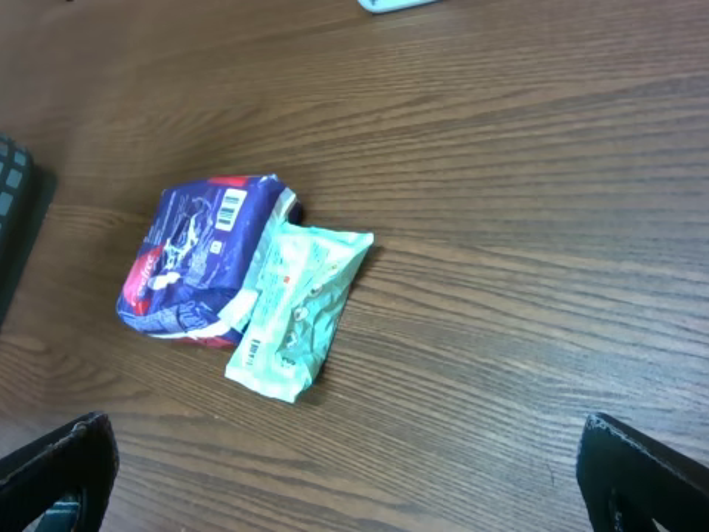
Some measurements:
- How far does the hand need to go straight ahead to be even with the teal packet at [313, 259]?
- Approximately 9 inches.
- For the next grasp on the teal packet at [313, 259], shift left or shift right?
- The answer is left.
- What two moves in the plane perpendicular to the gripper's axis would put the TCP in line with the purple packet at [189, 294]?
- Go 4 inches to the left and 4 inches down.
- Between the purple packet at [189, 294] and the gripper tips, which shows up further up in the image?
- In the image, the purple packet at [189, 294] appears further up.
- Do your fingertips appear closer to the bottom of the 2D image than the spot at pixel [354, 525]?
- No.
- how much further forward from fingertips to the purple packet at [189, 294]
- 9 inches.
